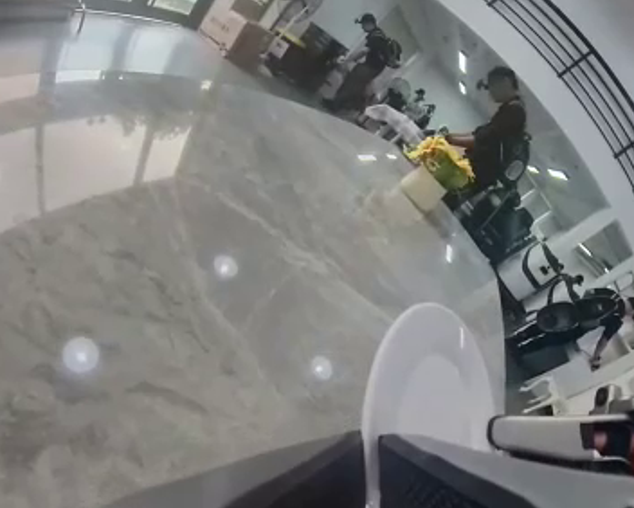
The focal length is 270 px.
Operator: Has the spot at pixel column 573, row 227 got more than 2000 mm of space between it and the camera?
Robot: Yes
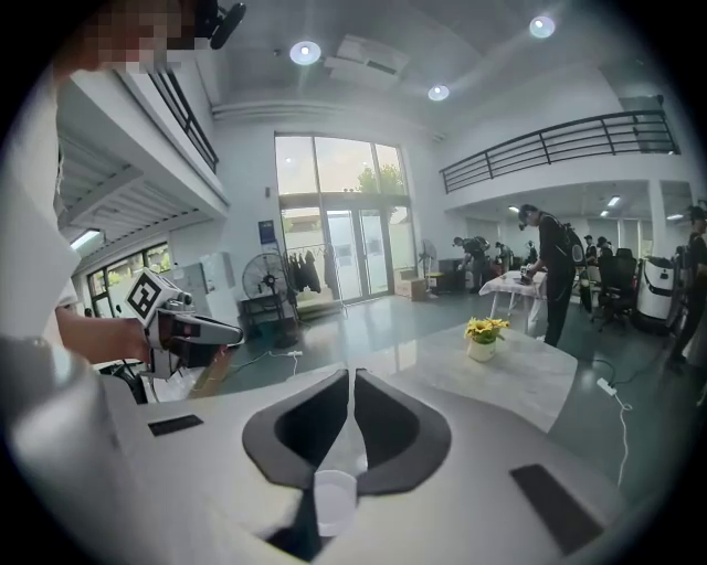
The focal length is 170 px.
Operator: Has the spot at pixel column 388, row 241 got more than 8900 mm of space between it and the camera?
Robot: No
